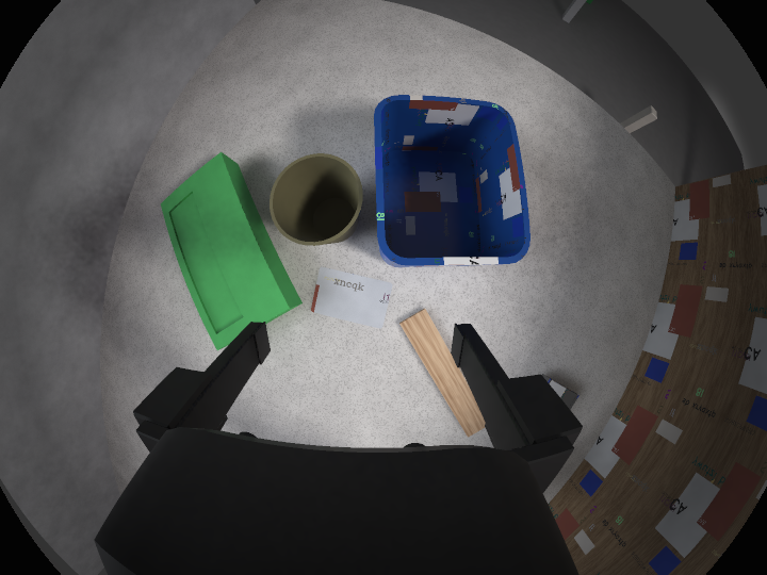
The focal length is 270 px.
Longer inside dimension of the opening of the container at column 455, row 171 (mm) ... 135
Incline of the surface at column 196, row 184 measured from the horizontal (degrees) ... 0
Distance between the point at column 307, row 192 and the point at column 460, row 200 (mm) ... 172
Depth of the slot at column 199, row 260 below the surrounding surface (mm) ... 4
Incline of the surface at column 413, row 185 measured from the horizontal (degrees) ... 0
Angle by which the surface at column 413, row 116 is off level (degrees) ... 90
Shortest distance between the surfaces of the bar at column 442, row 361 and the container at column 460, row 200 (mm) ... 47
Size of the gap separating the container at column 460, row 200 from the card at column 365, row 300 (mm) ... 18
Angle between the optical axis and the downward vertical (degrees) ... 4
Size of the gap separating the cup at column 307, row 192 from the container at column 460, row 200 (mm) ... 11
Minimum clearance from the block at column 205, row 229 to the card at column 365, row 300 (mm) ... 12
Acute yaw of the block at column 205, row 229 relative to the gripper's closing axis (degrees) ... 62
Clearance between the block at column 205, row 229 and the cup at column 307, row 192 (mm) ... 46
